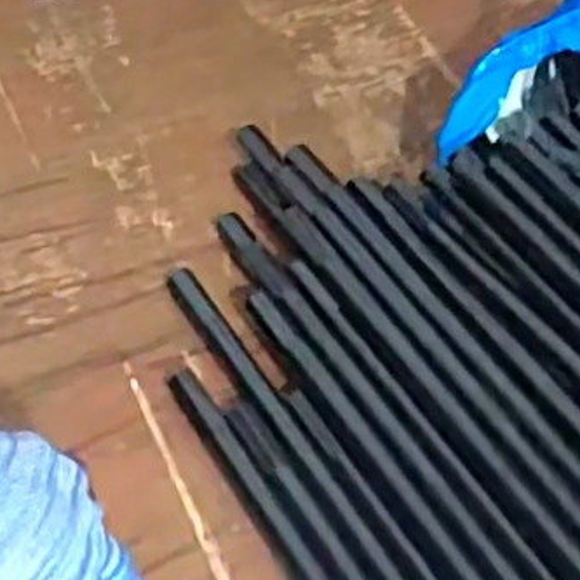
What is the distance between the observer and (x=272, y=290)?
0.440 m

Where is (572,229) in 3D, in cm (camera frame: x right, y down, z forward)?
(11.6, -2.7, 45.7)

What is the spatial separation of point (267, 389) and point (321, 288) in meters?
0.048

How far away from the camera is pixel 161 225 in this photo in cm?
47.6

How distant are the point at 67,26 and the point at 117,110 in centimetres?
6.3

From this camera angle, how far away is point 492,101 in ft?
1.616

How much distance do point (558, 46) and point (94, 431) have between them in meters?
0.269

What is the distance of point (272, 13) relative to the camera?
0.587 meters

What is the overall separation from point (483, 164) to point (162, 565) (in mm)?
211

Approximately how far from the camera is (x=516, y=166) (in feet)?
1.505

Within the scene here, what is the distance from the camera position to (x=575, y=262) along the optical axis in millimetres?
458

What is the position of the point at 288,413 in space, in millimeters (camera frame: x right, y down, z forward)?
(-1, 47, 419)

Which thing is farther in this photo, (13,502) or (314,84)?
(314,84)

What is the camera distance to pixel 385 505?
405mm

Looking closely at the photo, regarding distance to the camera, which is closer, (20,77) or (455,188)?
(455,188)

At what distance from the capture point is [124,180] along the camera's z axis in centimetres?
48.6

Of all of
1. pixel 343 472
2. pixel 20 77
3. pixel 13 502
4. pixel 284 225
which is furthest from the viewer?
pixel 20 77

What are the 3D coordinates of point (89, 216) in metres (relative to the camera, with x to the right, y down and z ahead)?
(-0.090, -0.033, 0.469)

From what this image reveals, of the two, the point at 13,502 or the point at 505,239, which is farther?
the point at 505,239

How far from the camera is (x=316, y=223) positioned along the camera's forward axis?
0.461 meters

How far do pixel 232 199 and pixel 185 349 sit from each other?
3.41 inches

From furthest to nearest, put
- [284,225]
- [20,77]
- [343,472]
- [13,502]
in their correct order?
[20,77]
[284,225]
[343,472]
[13,502]

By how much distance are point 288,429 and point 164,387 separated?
5.1cm
